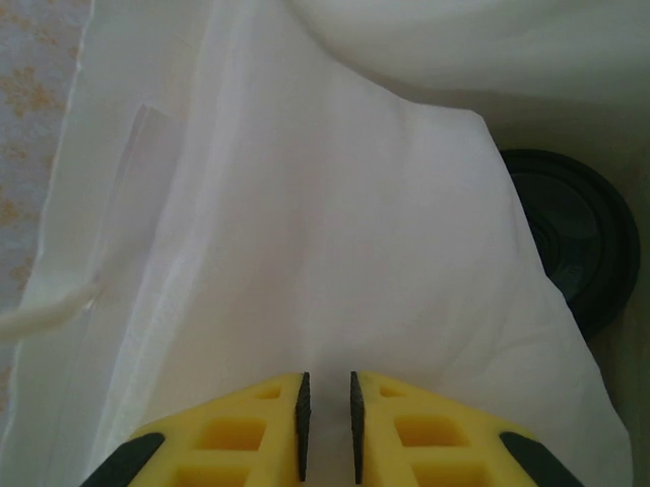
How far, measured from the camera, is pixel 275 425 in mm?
66

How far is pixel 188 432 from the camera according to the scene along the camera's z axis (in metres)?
0.064

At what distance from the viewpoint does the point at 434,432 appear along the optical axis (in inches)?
2.79

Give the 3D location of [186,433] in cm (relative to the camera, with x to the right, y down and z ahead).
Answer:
(-2.3, 3.1, 6.4)

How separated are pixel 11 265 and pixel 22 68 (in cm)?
23.2

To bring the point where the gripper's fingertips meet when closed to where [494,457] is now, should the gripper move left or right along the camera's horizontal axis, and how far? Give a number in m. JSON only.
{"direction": "right", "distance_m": 0.023}

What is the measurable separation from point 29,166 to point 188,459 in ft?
1.820

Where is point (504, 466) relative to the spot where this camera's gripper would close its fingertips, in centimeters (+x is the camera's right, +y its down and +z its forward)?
(2.4, -0.4, -3.9)

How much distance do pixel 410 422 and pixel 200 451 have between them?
0.035 metres

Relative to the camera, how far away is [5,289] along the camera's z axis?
18.65 inches

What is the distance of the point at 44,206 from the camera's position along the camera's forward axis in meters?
0.496

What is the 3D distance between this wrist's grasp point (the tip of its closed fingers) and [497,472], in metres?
0.046

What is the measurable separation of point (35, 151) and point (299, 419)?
554 millimetres

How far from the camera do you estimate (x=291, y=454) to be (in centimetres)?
6.6

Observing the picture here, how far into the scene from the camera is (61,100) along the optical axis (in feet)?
1.623

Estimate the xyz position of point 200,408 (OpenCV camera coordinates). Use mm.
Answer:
(-24, 31, 73)

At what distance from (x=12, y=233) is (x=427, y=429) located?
1.856ft

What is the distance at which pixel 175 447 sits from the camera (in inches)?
2.36

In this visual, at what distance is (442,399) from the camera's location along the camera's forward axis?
0.075 meters

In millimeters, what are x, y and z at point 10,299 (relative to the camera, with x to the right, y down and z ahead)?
(-388, 73, 479)

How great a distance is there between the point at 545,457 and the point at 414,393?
25 millimetres
